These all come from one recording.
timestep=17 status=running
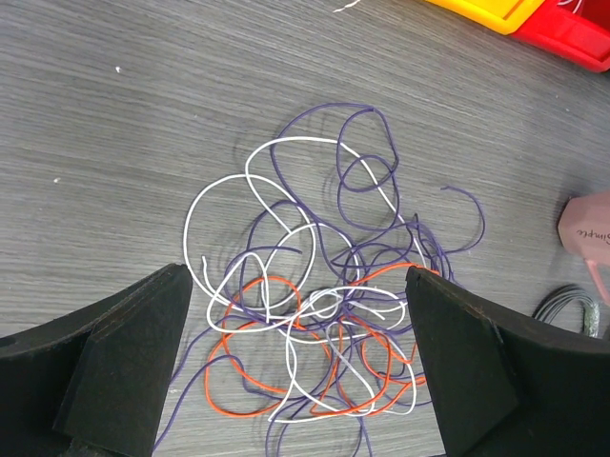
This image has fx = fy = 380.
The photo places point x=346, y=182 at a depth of 0.285 meters.
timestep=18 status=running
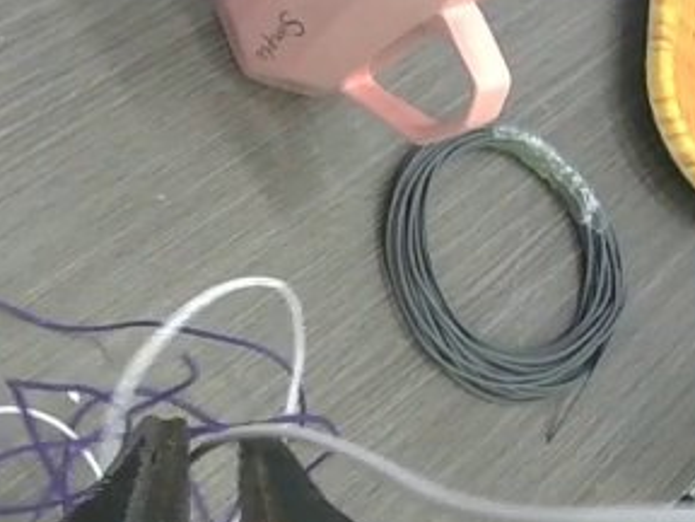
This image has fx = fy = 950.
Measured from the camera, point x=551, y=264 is 0.433 meters away.
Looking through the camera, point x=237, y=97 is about 0.381 meters away.
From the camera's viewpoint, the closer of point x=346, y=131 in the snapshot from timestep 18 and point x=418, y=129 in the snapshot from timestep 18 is point x=418, y=129 in the snapshot from timestep 18.
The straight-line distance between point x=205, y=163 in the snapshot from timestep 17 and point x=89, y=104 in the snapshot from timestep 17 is 0.072 meters.
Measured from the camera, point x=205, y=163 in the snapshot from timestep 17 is 0.242 meters away.
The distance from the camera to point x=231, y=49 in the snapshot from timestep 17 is 0.235 meters.
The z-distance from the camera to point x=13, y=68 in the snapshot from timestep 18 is 0.339 meters.
